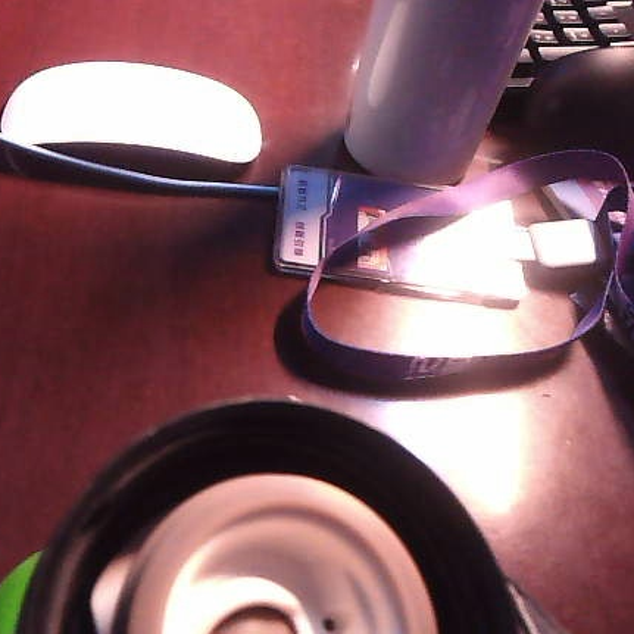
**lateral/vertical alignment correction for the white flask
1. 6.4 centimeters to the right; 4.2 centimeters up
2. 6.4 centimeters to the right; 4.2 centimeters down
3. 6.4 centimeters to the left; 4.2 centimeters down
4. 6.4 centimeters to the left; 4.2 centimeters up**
1. 6.4 centimeters to the right; 4.2 centimeters up

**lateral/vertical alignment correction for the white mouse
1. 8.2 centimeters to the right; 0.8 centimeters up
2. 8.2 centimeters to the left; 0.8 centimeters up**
2. 8.2 centimeters to the left; 0.8 centimeters up

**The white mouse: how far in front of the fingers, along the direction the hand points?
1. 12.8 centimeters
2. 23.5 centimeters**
2. 23.5 centimeters

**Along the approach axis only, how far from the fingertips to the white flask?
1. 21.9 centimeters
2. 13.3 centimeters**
1. 21.9 centimeters

